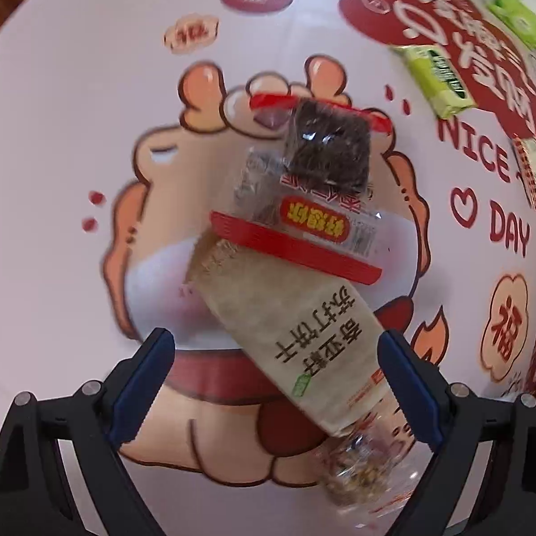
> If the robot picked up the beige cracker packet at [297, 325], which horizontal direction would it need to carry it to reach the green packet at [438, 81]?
right
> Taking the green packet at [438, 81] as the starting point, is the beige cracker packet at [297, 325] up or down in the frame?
down
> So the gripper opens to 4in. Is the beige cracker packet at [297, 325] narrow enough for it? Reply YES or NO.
YES.
